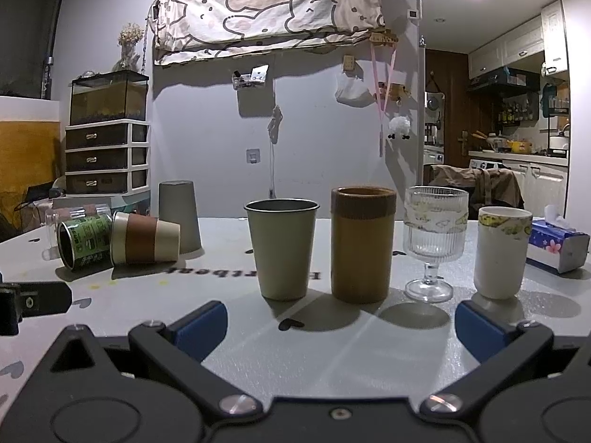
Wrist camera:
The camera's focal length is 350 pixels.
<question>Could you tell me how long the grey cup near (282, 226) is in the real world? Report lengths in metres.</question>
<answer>approximately 0.118 metres</answer>
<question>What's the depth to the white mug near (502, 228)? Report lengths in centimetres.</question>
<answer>approximately 35.2 centimetres</answer>
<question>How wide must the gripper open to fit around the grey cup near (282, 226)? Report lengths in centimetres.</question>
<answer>approximately 6.4 centimetres</answer>
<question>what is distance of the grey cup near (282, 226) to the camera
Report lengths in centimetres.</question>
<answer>approximately 35.4 centimetres</answer>
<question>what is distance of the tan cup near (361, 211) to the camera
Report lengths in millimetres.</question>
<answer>approximately 358 millimetres</answer>
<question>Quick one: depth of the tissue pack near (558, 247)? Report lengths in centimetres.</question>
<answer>approximately 43.5 centimetres</answer>
